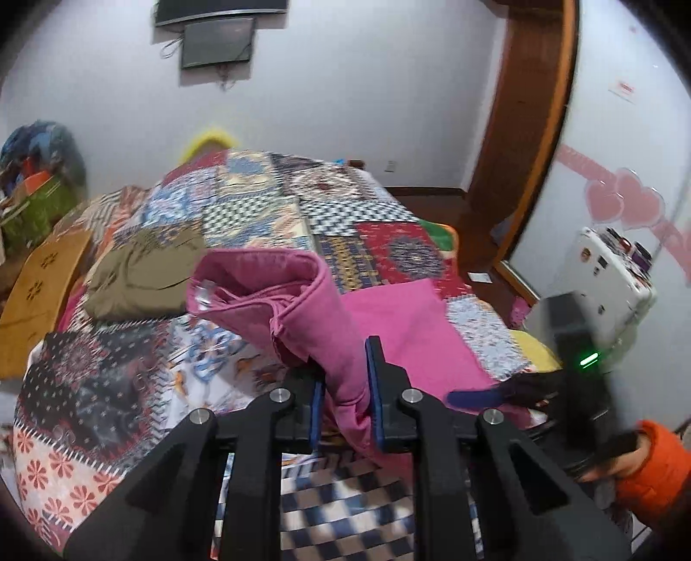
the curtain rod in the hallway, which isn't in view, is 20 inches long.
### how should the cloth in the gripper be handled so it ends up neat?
lift it gently by an edge, lay it flat and smooth out the creases before folding.

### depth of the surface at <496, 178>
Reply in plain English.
1.86m.

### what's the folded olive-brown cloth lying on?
the patchwork bedspread

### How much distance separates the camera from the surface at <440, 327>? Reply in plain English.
Roughly 0.33m.

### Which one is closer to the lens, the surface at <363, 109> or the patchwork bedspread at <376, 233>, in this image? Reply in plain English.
The patchwork bedspread at <376, 233>, by the look of it.

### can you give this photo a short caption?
gripper lifting pink cloth over a bed

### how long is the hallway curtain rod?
the hallway curtain rod is 20 inches long.

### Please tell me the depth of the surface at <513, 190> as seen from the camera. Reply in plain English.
1.72m, roughly.

